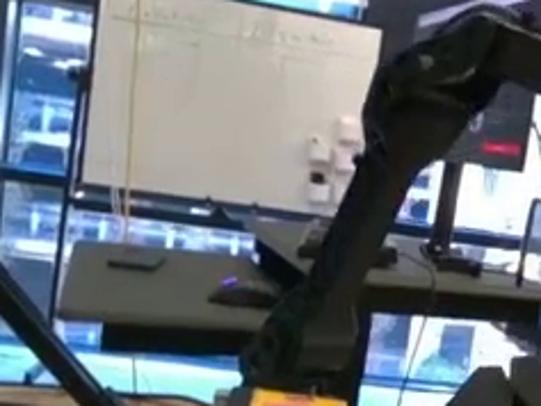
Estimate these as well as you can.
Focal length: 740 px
hey which is further back, the point at <76, 265> or the point at <300, 379>
The point at <76, 265>.
hey which is further back, the point at <35, 258> or the point at <35, 343>
The point at <35, 258>.
hey which is further back, the point at <10, 87> or the point at <313, 76>
The point at <10, 87>.
How far does the camera sit from the point at <149, 26>?
Close to 3.19 m.
Between the point at <149, 26> and the point at <300, 379>, how far is it?
Estimated: 2.68 m.
need distance the point at <35, 258> to the point at <35, 343>
Somewhere around 3.04 m.
